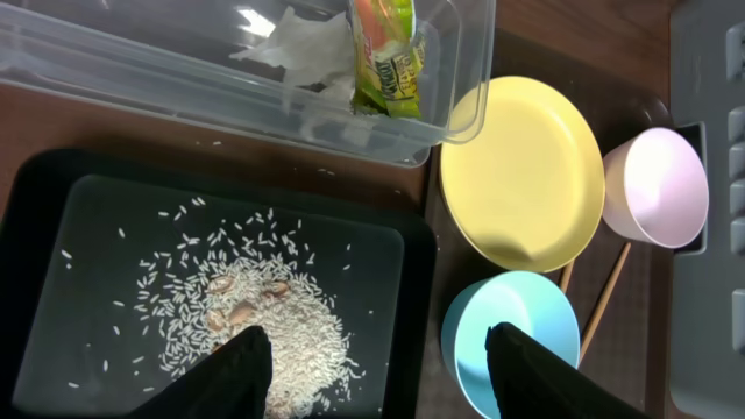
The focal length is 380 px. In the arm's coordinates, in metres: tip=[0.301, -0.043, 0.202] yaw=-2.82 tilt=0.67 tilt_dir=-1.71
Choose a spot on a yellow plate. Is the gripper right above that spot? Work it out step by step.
Yellow plate: pixel (524, 178)
Where the gripper would land: (282, 286)
Error right in the image ≈ 0.225 m
Error up in the image ≈ 0.101 m
Image right, in the arm's axes = (cos(yaw), sin(yaw)) = (cos(-2.82), sin(-2.82)) = (-0.949, -0.316)
Image up, in the arm's axes = (-sin(yaw), cos(yaw)) = (0.316, -0.949)
Move = error right × image right + error up × image up = 0.225 × (-0.949, -0.316) + 0.101 × (0.316, -0.949) = (-0.182, -0.167) m
Goal = tip + move = (0.301, -0.043) + (-0.182, -0.167) = (0.119, -0.210) m
Length of the move = √((-0.182)² + (-0.167)²) = 0.247 m
Lined up (within 0.02 m)? 0.247 ≥ 0.02, so no
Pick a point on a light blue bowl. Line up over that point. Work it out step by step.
Light blue bowl: pixel (518, 298)
Where the gripper would land: (282, 286)
Error right in the image ≈ 0.202 m
Error up in the image ≈ -0.011 m
Image right, in the arm's axes = (cos(yaw), sin(yaw)) = (cos(-2.82), sin(-2.82)) = (-0.949, -0.316)
Image up, in the arm's axes = (-sin(yaw), cos(yaw)) = (0.316, -0.949)
Move = error right × image right + error up × image up = 0.202 × (-0.949, -0.316) + (-0.011) × (0.316, -0.949) = (-0.195, -0.053) m
Goal = tip + move = (0.301, -0.043) + (-0.195, -0.053) = (0.106, -0.096) m
Length of the move = √((-0.195)² + (-0.053)²) = 0.202 m
Lined up already (within 0.02 m)? 0.202 ≥ 0.02, so no
